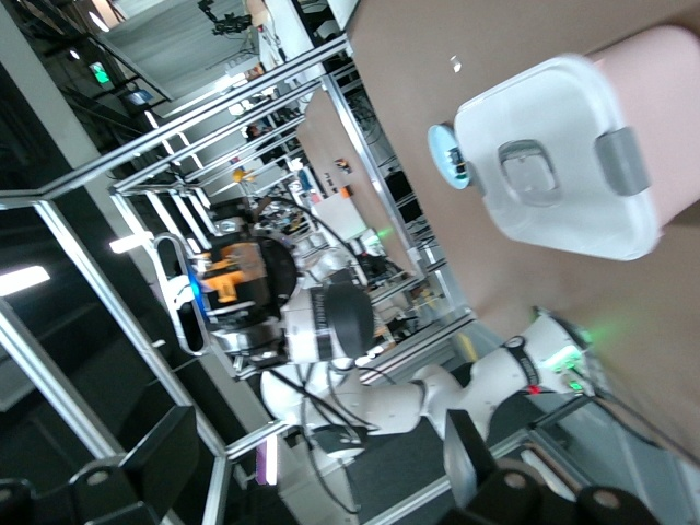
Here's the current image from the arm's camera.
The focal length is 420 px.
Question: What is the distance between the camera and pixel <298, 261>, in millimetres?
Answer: 475 millimetres or so.

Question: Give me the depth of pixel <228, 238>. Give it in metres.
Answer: Roughly 0.416 metres.

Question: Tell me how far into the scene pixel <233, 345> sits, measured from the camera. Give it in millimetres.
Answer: It's 416 millimetres away.

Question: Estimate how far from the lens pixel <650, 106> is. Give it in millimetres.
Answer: The camera is 409 millimetres from pixel <650, 106>.

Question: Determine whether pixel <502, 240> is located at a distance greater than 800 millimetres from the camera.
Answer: Yep

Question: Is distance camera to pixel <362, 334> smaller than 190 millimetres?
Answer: Nope

